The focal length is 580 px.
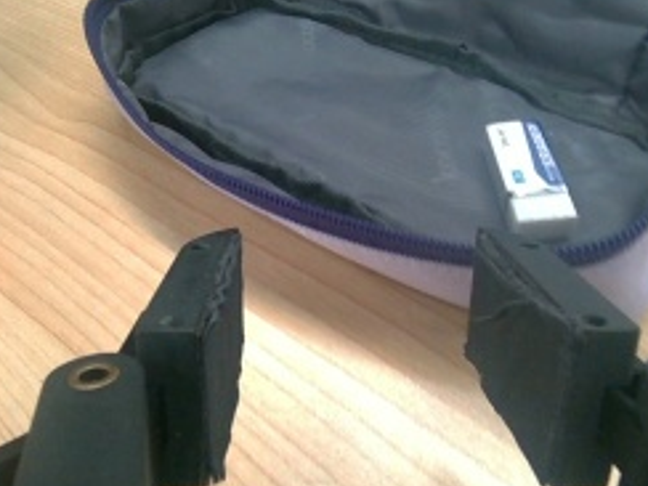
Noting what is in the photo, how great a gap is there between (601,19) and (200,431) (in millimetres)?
198

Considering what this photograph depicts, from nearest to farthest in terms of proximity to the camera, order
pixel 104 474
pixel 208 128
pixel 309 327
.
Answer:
pixel 104 474
pixel 309 327
pixel 208 128

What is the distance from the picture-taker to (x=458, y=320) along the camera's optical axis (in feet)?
0.551

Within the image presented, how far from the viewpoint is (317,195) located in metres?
0.184

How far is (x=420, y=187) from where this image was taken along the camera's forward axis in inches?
7.49

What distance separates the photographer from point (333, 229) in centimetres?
15.0

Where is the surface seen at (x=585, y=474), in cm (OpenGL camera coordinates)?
(3.4, -3.0, -7.6)

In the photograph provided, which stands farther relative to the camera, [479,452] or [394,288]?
[394,288]

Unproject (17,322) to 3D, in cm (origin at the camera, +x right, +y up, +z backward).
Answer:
(-10.0, -2.6, -18.5)

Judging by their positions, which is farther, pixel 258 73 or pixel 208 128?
pixel 258 73

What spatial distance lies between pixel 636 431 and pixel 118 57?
226 millimetres

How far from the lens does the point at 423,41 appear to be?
235mm

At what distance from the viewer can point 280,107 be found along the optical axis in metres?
0.224

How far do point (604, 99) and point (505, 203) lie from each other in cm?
6.7

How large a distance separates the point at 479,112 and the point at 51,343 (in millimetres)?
166

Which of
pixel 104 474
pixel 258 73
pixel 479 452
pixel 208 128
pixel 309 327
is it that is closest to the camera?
pixel 104 474

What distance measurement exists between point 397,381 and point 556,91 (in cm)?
12.8

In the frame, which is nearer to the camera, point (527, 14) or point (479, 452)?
point (479, 452)

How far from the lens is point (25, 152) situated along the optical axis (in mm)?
240

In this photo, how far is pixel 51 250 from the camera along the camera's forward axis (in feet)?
0.665

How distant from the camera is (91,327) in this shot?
0.591 ft

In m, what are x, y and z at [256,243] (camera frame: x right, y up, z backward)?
(-0.023, 0.000, -0.194)

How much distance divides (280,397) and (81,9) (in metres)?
0.263
